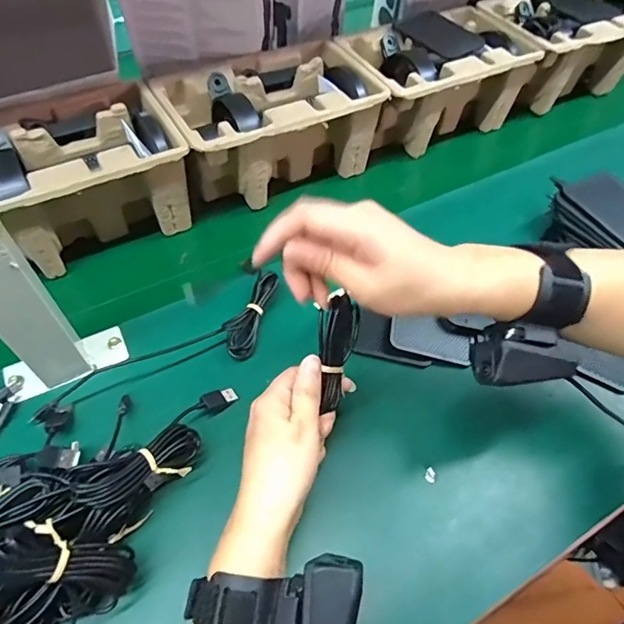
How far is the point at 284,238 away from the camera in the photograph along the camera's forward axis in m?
0.28

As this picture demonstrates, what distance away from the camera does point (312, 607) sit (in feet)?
0.83

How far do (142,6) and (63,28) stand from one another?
4.85 inches

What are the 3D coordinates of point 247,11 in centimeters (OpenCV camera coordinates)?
(-7.3, -33.8, 52.8)

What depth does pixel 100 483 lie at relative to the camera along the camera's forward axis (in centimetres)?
29.7

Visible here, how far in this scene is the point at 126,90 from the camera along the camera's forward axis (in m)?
0.50

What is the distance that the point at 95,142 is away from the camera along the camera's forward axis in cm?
49.0

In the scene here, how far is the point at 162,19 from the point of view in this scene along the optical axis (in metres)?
0.52

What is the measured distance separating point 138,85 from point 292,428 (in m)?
0.41

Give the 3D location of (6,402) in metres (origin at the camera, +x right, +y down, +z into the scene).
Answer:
(-0.252, 0.075, 0.385)

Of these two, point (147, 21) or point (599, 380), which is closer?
point (599, 380)

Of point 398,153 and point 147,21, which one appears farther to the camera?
point 398,153

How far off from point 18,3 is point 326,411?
569 millimetres

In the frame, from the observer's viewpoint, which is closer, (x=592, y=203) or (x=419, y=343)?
(x=419, y=343)

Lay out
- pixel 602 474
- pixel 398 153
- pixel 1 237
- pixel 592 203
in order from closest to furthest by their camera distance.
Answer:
pixel 1 237 → pixel 602 474 → pixel 592 203 → pixel 398 153

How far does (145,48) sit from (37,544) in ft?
1.72

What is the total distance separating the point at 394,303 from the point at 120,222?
351 millimetres

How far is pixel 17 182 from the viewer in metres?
0.42

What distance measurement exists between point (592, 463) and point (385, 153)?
424 millimetres

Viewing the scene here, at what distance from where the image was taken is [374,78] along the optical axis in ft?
1.72

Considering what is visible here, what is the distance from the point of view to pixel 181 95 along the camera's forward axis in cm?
51.7

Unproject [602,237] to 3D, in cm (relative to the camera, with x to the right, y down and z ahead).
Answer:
(29.4, -7.6, 47.3)

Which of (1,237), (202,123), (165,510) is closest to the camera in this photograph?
(1,237)
